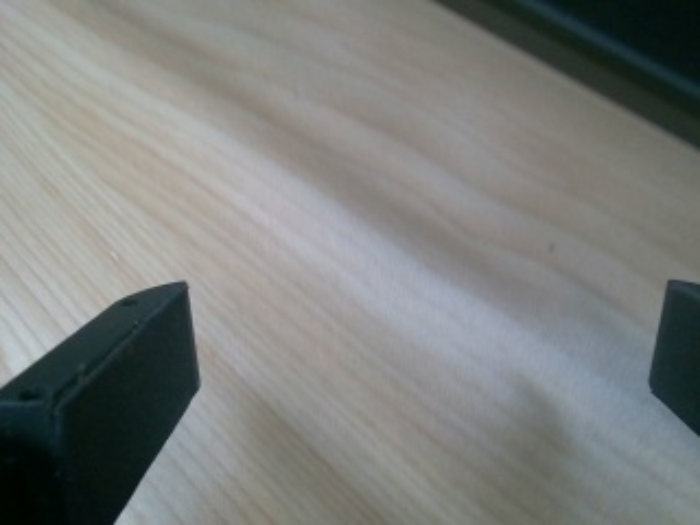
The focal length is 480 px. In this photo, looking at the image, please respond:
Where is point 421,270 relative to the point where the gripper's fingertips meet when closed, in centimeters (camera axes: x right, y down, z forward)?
(1.0, -0.4, 5.4)

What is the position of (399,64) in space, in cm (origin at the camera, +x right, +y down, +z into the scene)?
(2.2, -8.7, 20.8)

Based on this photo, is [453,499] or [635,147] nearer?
[453,499]

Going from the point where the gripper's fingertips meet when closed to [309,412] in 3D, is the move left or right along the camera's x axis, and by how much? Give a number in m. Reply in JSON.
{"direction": "left", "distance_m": 0.027}

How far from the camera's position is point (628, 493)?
0.132 m

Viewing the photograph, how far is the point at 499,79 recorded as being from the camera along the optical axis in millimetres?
203

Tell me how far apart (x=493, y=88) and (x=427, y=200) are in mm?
65

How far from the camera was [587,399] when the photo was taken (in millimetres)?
145

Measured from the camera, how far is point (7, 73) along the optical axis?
21.0 cm

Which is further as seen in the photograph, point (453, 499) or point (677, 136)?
point (677, 136)

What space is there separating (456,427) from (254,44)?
0.593 ft

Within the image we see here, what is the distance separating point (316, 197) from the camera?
17.9cm

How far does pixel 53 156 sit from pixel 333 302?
0.127 metres

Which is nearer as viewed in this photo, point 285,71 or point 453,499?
point 453,499

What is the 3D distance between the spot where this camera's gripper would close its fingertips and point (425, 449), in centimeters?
5.7

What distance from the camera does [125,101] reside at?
202 mm

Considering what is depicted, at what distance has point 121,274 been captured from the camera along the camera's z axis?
0.550 feet

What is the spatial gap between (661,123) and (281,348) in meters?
0.175

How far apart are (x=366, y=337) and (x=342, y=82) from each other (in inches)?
4.47

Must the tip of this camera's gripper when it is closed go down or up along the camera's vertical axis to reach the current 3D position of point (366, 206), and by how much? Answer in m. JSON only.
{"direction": "up", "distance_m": 0.027}

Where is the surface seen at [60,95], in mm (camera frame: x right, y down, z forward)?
(-121, -70, 204)

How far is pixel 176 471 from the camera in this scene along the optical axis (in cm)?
14.0

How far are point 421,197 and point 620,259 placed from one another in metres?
0.075

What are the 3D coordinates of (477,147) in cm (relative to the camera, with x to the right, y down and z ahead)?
(5.1, -4.6, 18.8)

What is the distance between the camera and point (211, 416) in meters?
0.146
